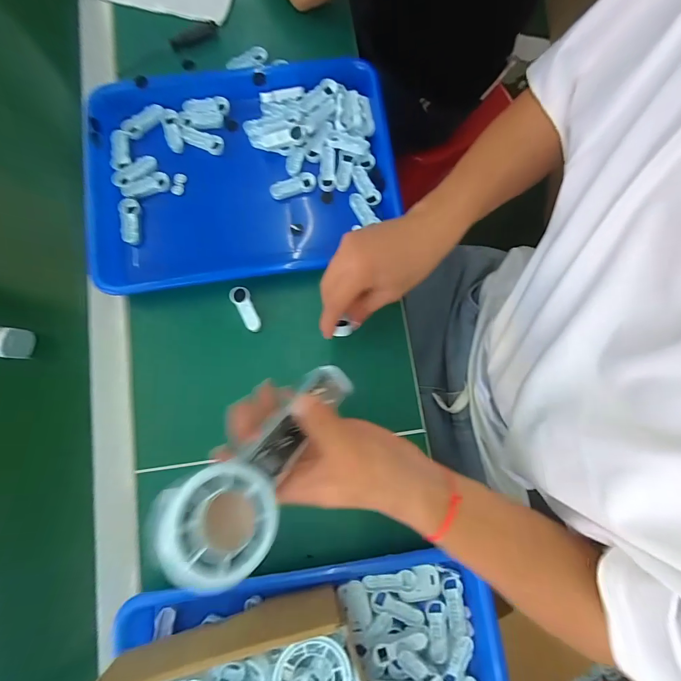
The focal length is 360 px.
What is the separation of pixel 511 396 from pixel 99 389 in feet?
1.34

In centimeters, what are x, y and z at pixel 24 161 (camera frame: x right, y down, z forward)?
(-82.7, -46.8, 94.2)

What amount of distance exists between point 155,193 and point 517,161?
1.215 feet

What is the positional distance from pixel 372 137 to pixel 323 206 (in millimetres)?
102

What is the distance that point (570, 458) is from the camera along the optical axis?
236 mm

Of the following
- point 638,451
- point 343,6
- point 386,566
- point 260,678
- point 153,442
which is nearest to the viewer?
point 638,451

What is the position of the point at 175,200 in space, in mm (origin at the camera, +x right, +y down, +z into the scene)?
(-185, -157, 404)

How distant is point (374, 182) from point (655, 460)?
35.0cm

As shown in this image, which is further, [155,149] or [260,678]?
[155,149]

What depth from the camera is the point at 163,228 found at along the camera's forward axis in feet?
1.31

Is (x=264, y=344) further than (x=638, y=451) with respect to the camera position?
Yes

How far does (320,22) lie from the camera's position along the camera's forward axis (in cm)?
45.1

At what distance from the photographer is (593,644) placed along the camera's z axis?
9.71 inches

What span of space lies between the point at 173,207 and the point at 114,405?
0.734ft

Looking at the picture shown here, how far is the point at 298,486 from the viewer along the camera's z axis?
233mm

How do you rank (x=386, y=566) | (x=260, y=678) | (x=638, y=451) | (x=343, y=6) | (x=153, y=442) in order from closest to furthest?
(x=638, y=451), (x=260, y=678), (x=386, y=566), (x=153, y=442), (x=343, y=6)

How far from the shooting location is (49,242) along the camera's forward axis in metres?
1.10

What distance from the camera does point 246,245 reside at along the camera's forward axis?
1.336 ft

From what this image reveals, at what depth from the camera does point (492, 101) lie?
2.226 feet

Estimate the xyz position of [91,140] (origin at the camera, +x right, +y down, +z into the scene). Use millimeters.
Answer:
(-266, -213, 384)

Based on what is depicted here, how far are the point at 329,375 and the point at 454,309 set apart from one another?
25.2cm

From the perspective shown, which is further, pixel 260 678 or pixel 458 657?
pixel 458 657

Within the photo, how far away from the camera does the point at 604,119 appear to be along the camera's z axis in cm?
24.7
